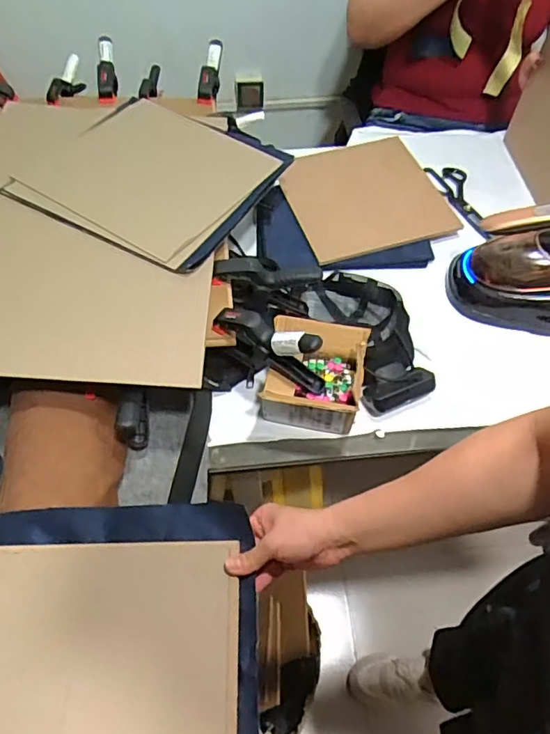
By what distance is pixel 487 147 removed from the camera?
117.6 centimetres

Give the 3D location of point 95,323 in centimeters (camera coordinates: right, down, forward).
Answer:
(-22.5, -5.4, 67.1)

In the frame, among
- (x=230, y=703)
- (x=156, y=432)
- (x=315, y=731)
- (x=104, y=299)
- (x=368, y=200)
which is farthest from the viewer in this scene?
(x=315, y=731)

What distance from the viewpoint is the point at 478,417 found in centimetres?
96.9

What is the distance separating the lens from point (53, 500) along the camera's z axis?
0.617 m

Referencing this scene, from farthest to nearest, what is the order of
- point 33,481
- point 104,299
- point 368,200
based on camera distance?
point 368,200
point 104,299
point 33,481

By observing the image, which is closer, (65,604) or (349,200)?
(65,604)

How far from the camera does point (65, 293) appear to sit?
0.708m

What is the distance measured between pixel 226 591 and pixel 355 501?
16.1 centimetres

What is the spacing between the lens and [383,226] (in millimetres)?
1049

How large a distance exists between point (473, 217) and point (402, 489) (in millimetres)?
673

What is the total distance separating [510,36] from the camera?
1.206 metres

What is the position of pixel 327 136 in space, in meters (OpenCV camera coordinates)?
(0.190, -0.831, 1.939)

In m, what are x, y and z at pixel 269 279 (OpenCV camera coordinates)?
(-0.009, -0.128, 0.783)

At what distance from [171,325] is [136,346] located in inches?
2.25

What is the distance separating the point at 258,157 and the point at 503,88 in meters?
0.753

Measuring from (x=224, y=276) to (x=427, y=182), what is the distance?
52.9 cm

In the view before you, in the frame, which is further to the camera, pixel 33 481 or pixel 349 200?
pixel 349 200

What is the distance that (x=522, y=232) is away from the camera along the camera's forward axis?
0.798 m

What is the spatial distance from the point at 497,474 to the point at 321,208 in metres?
0.701

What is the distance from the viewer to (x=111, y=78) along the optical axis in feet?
3.333

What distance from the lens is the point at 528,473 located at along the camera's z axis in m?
0.455

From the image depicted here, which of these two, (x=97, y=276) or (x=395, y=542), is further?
(x=97, y=276)
